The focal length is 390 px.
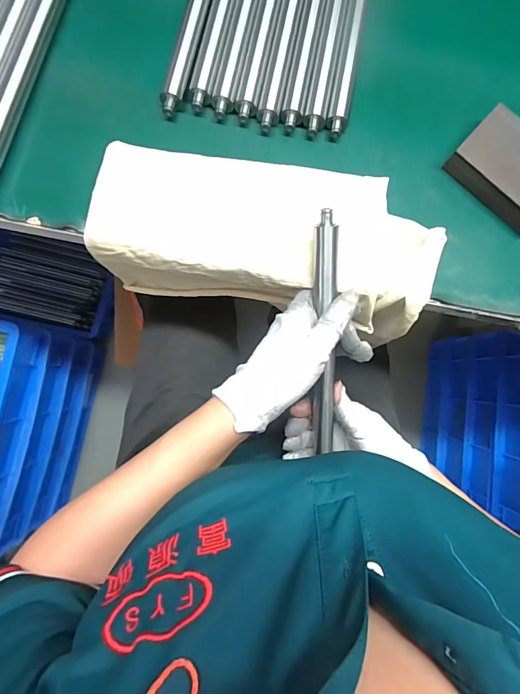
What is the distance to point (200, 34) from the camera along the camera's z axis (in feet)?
1.04

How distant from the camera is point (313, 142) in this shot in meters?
0.33

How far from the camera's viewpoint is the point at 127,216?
0.31 m

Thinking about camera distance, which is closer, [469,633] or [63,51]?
[469,633]

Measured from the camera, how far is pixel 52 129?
307 mm

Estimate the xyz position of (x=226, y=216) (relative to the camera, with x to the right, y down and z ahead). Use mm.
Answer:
(-27, -110, 319)

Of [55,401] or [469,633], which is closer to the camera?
[469,633]

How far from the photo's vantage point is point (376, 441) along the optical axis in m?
0.37

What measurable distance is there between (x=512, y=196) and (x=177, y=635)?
372mm

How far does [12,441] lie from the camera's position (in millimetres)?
697

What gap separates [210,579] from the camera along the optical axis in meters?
0.19

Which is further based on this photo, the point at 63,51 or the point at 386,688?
the point at 63,51

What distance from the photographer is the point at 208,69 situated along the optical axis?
1.034 feet

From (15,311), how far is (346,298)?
94.2 cm

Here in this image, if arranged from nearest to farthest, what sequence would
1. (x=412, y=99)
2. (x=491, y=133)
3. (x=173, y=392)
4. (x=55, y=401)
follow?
(x=491, y=133)
(x=412, y=99)
(x=173, y=392)
(x=55, y=401)

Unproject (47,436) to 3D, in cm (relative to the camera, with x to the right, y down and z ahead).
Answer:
(-41.8, 17.2, 81.0)

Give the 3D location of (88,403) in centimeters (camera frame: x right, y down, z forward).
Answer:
(-41.4, 13.3, 98.2)

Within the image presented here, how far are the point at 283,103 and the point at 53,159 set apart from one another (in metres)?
0.19

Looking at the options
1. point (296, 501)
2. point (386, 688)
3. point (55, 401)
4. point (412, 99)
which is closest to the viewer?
point (386, 688)

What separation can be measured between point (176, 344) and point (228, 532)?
26.0cm

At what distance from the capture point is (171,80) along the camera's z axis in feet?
1.02

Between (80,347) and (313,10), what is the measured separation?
2.415 ft

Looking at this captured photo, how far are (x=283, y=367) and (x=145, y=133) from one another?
225 millimetres
